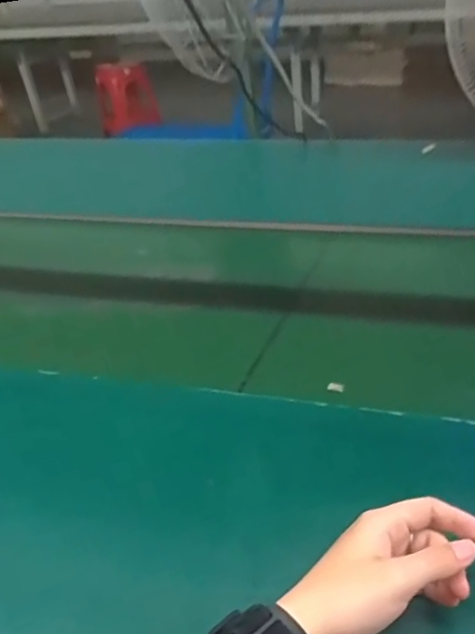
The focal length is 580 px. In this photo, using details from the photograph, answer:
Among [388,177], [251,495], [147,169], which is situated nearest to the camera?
[251,495]

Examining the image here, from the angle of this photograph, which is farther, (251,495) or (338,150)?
(338,150)

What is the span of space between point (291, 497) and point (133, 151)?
123.6 centimetres

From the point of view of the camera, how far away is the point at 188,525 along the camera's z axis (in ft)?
2.301

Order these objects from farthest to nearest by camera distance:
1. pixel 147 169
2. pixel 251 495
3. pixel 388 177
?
pixel 147 169, pixel 388 177, pixel 251 495

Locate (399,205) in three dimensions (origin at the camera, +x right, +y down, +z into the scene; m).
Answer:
(0.340, -0.223, 1.252)

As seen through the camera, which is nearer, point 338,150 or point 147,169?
point 338,150

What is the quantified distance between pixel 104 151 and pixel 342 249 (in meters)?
0.770

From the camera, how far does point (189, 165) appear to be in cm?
157.2

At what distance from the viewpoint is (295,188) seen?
1.346 m

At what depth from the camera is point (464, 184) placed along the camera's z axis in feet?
4.051

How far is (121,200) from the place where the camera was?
1685mm

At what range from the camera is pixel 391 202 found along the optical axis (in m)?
1.254

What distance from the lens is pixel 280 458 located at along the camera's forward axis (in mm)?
590

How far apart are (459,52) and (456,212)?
31.4 cm

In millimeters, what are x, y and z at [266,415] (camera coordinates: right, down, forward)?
(29, 96, 558)

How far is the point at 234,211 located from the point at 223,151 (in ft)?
0.445

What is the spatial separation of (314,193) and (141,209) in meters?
0.550

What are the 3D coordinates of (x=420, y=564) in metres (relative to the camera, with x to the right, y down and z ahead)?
(0.098, 0.130, 0.284)

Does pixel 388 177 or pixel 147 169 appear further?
pixel 147 169

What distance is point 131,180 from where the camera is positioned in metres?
1.659

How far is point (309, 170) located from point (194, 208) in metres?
0.405

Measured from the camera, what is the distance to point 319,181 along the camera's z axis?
129.5 cm
